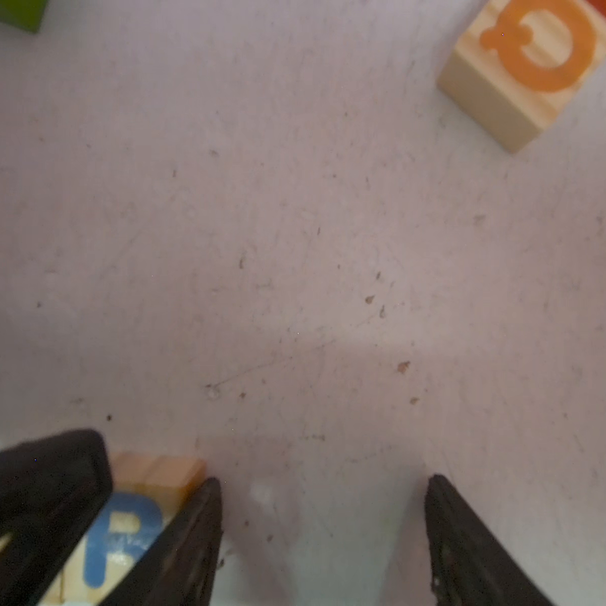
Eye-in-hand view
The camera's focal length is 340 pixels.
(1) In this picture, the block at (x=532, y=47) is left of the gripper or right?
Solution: From what I can see, right.
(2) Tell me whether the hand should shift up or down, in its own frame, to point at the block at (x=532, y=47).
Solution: Shift up.
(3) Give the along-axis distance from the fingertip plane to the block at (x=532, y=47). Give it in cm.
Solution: Roughly 3.9 cm.
